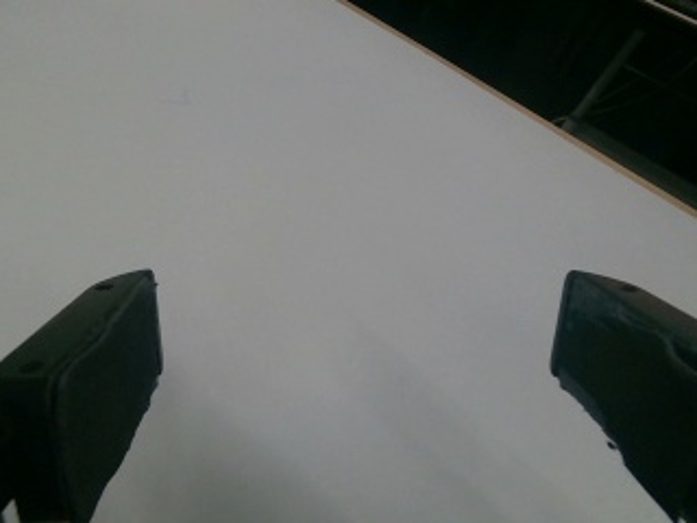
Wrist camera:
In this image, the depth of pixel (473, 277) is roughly 21.8 cm.
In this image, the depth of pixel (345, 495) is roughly 12.4 cm.
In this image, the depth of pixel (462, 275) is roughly 21.7 cm.
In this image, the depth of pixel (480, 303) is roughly 20.6 cm.
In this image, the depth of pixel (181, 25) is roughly 30.7 cm.
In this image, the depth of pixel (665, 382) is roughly 7.2 cm.
